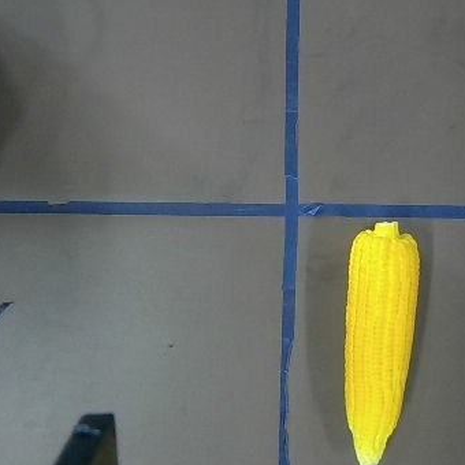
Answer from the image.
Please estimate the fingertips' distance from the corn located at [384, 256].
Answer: 11.8 inches in a straight line.
